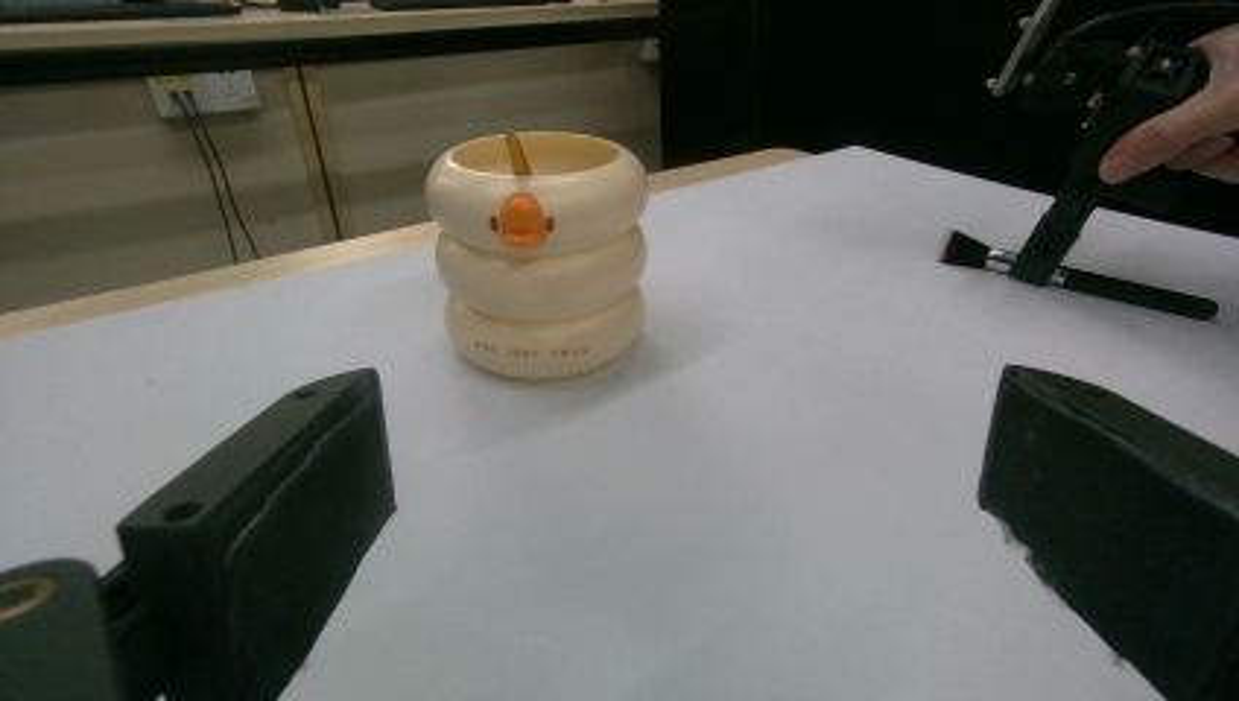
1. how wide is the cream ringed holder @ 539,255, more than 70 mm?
yep
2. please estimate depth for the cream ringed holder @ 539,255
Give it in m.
0.271 m
